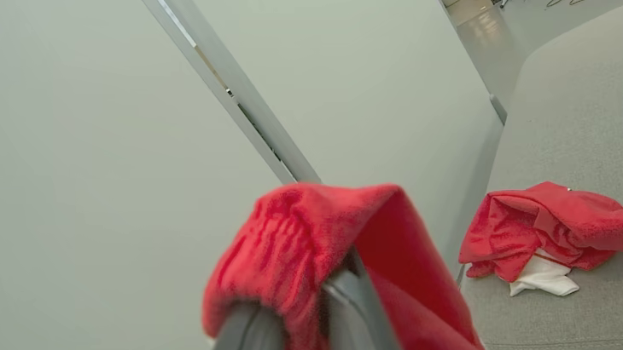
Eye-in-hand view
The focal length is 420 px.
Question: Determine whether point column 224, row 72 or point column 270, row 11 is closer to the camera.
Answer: point column 224, row 72

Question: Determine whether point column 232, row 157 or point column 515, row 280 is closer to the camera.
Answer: point column 515, row 280

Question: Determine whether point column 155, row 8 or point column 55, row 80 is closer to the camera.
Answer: point column 55, row 80

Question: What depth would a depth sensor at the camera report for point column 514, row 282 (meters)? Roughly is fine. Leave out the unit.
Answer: 0.53

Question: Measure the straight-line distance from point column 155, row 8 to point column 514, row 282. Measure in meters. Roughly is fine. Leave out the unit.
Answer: 0.65

